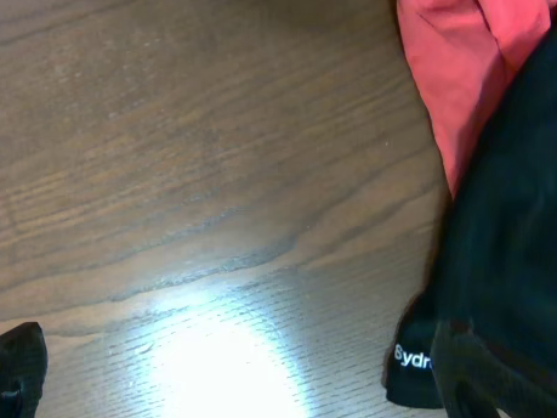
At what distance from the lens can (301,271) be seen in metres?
0.258

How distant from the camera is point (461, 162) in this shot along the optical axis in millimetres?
252

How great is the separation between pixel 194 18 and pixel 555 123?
21.6cm

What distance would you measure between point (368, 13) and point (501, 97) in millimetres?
92

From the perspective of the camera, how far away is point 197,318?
25.7 cm

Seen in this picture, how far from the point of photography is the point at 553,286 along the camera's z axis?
257 millimetres

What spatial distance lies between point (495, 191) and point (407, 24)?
11.0 cm

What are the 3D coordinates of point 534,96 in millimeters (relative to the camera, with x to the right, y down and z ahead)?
(143, -63, 237)

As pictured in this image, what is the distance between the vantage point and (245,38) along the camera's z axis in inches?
9.28

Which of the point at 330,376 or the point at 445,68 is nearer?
the point at 445,68

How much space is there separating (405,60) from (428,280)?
0.138 metres

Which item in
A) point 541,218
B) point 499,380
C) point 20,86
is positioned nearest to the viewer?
point 499,380

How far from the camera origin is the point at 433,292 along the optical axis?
0.261 meters

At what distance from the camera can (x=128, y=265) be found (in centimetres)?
24.9

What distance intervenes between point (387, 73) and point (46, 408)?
1.044ft

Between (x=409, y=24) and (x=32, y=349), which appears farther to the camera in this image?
(x=409, y=24)

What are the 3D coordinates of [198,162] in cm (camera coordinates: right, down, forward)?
(-5.1, -2.9, 24.3)

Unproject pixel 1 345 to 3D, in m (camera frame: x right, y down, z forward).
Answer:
(-0.057, 0.028, 0.074)

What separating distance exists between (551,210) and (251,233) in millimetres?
179

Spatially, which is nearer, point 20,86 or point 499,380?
point 499,380

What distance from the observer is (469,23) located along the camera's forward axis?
240 millimetres

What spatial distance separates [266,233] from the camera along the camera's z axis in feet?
0.831

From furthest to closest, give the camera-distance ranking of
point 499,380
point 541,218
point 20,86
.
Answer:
point 541,218, point 20,86, point 499,380
